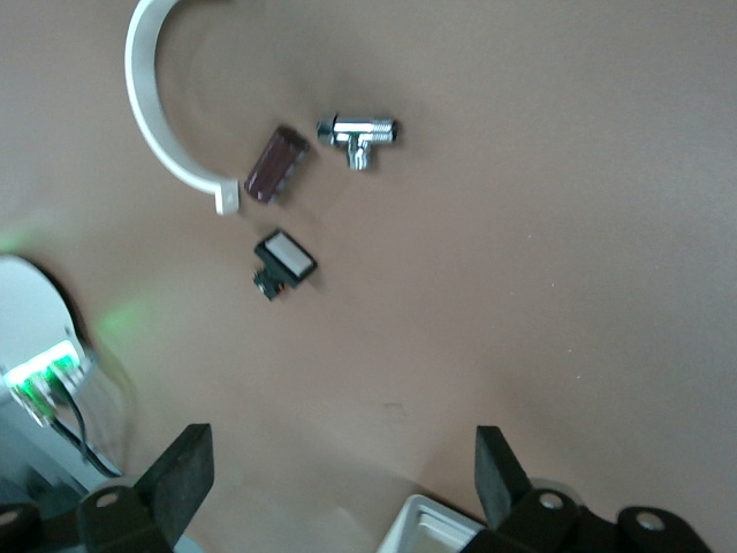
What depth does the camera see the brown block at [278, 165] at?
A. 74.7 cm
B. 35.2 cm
B. 35.2 cm
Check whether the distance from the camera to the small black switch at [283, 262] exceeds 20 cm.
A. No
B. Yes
B. Yes
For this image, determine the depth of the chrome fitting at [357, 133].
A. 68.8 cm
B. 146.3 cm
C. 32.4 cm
C. 32.4 cm
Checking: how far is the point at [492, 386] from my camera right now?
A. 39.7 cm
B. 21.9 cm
A. 39.7 cm
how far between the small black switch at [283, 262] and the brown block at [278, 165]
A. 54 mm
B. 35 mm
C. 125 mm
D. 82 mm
D. 82 mm
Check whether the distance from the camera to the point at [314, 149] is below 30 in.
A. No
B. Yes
B. Yes
